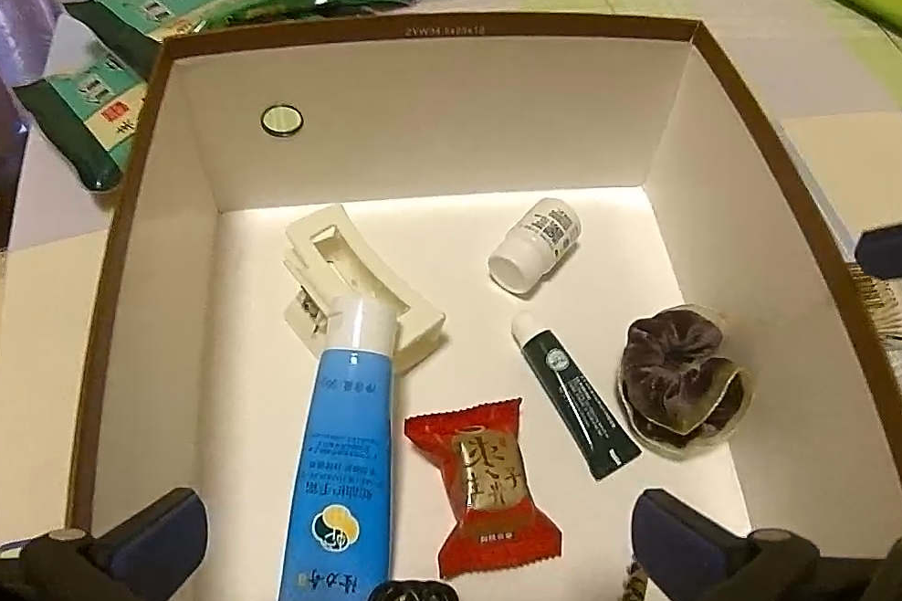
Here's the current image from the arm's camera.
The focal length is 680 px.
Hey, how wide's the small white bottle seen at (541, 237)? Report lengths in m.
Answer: 0.027
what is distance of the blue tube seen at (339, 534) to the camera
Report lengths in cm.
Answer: 25.0
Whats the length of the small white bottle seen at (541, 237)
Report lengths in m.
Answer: 0.052
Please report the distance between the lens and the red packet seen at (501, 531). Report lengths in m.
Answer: 0.251
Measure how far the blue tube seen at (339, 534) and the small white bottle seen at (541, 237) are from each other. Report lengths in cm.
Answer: 16.3
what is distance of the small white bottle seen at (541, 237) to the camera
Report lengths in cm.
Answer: 31.5
